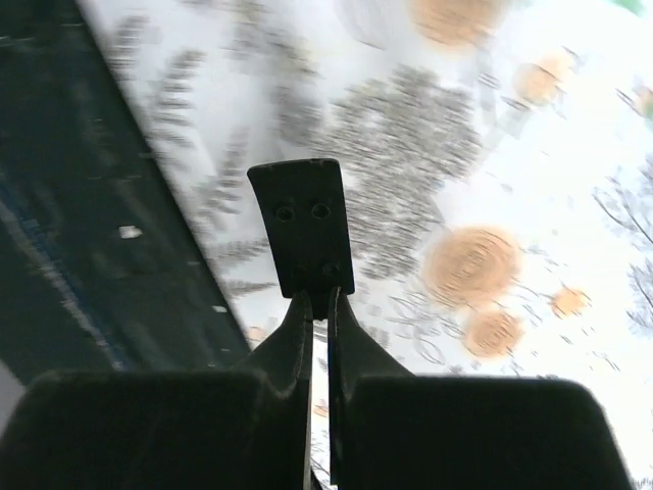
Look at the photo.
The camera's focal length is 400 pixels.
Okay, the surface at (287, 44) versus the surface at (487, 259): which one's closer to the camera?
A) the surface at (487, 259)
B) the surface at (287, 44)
B
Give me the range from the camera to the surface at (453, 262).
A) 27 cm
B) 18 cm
B
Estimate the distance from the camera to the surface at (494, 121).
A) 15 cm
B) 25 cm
A
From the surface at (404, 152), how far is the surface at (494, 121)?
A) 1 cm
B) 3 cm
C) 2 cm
B
